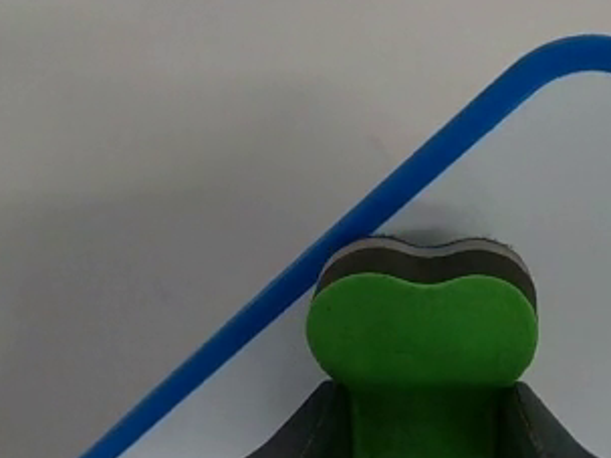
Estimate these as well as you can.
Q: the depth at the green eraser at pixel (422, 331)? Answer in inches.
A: 5 in
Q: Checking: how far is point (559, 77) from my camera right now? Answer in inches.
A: 6 in
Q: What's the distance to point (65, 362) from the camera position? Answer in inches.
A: 10 in
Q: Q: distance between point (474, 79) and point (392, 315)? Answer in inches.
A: 8 in
